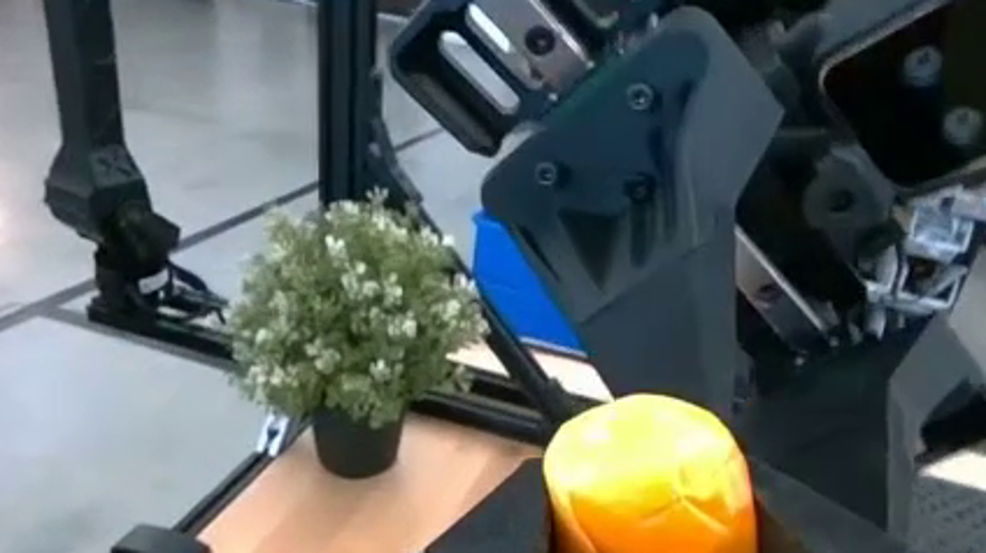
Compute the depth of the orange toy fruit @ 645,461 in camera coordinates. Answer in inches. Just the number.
3.5
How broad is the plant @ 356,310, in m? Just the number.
0.174
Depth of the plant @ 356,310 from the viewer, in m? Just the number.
0.504
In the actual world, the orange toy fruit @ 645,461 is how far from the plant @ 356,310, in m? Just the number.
0.444
